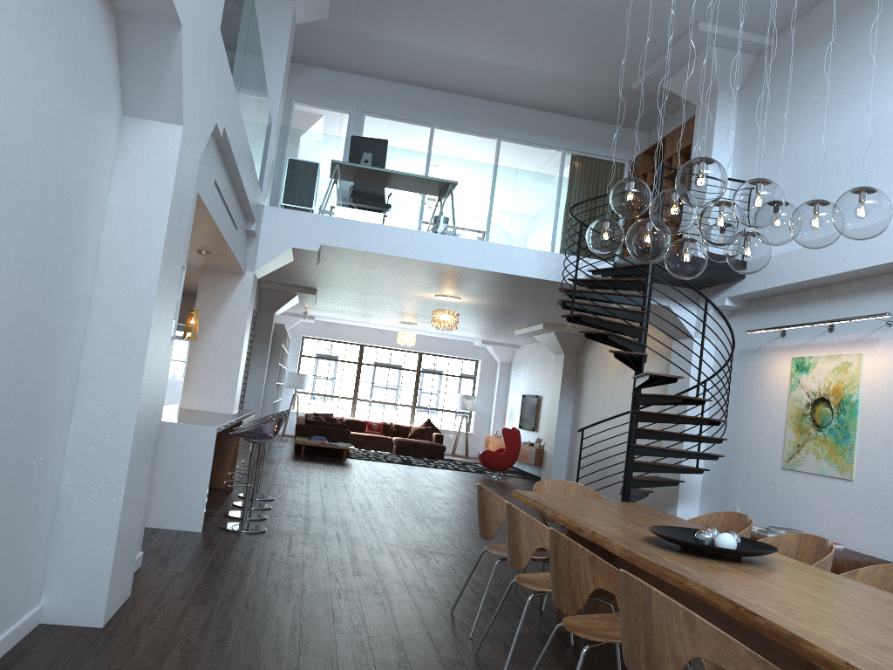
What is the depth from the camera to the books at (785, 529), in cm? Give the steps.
Opposite edges: (768, 528), (802, 532)
Actual span parallel to the image plane ≈ 34.0 cm
Span in the image = √((802 − 768)² + (532 − 528)²) = 34 px
Focal length ≈ 770 px
Distance from the camera = focal length × actual span ÷ span in the image = 770 × 34.0 ÷ 34 = 770.0 cm
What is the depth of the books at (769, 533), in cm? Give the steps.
Opposite edges: (753, 533), (785, 532)
Actual span parallel to the image plane ≈ 30.3 cm
Span in the image = √((785 − 753)² + (533 − 532)²) = 32 px
Distance from the camera = focal length × actual span ÷ span in the image = 770 × 30.3 ÷ 32 = 729.1 cm
